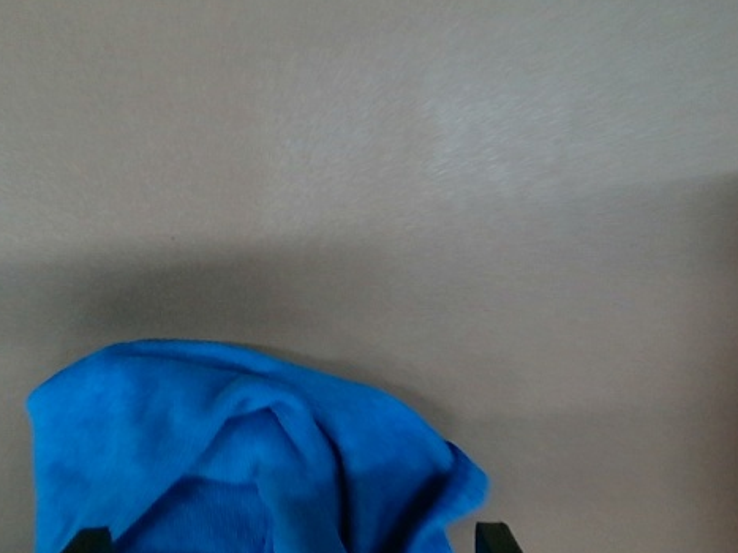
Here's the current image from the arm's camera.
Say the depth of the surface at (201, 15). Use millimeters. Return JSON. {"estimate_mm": 189}
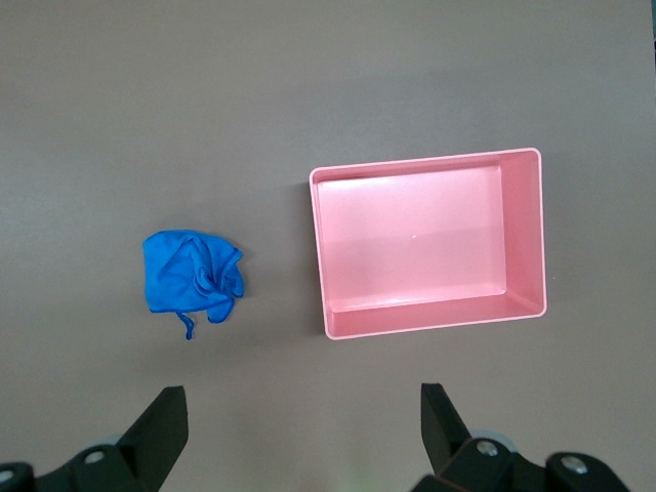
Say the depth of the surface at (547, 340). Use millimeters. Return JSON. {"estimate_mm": 680}
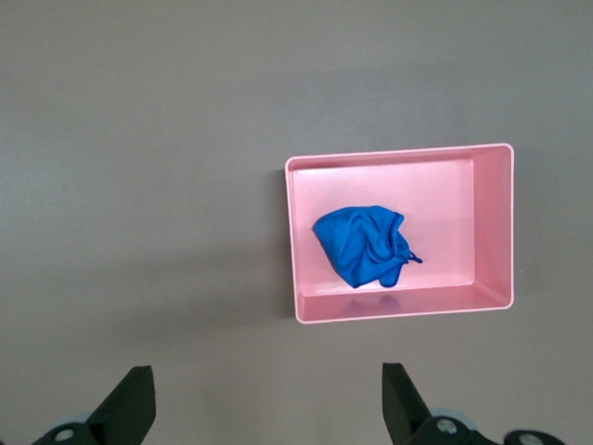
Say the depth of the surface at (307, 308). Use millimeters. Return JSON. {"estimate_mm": 612}
